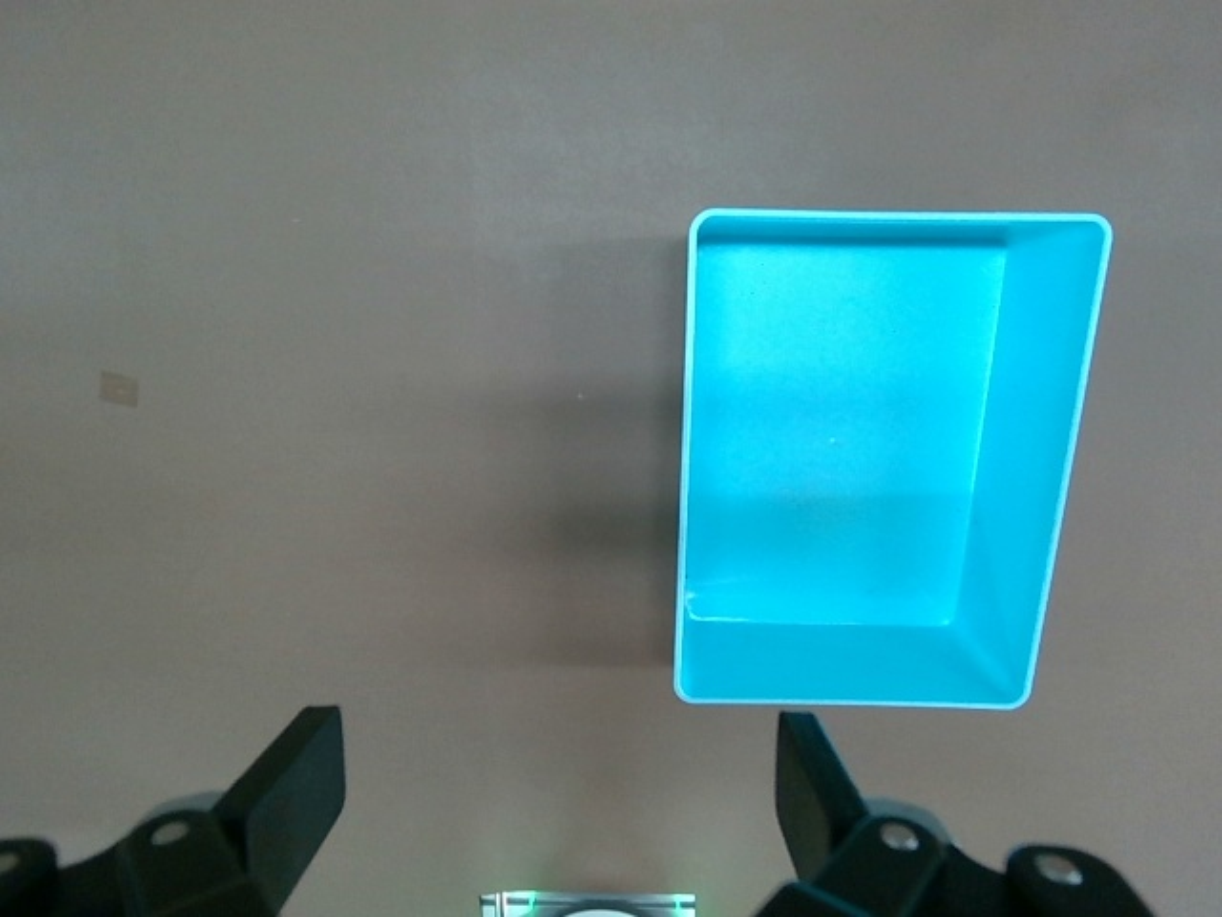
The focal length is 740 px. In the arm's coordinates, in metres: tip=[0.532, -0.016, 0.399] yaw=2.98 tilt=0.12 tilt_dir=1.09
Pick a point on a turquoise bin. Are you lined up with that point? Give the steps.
Turquoise bin: at (888, 363)
Where the gripper would land: (615, 417)
Offset right in the picture ≈ 0.199 m
Offset up in the picture ≈ 0.039 m
Picture right, in the arm's axes = (cos(yaw), sin(yaw)) = (cos(2.98), sin(2.98)) = (-0.987, 0.161)
Picture up, in the arm's axes = (-sin(yaw), cos(yaw)) = (-0.161, -0.987)
Move = offset right × picture right + offset up × picture up = 0.199 × (-0.987, 0.161) + 0.039 × (-0.161, -0.987) = (-0.203, -0.006) m
New position = tip + move = (0.532, -0.016) + (-0.203, -0.006) = (0.329, -0.022) m
Length of the move = √((-0.203)² + (-0.006)²) = 0.203 m
Lined up (within 0.02 m)? 0.203 ≥ 0.02, so no
